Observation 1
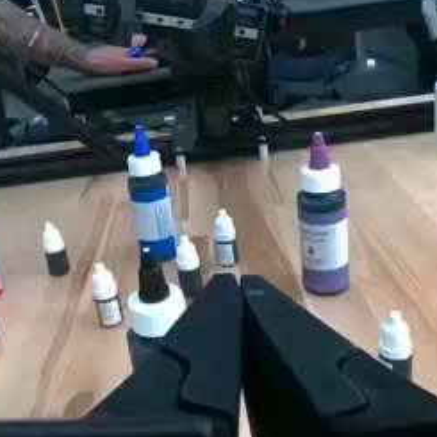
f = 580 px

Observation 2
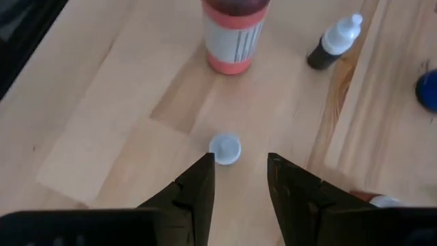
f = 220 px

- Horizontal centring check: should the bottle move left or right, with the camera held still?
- left
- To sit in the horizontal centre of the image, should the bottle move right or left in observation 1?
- left
